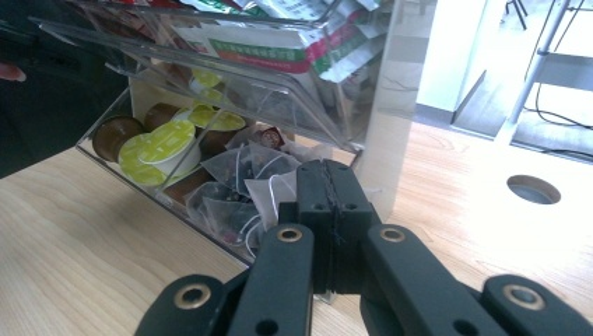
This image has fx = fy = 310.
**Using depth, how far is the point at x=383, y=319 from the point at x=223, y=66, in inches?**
6.0in

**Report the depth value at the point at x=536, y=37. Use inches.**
111.9in

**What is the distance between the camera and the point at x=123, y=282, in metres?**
0.257m

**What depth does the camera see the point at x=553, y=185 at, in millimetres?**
333mm

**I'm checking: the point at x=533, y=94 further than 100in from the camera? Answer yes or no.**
No

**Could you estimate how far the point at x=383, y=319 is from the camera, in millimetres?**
66mm

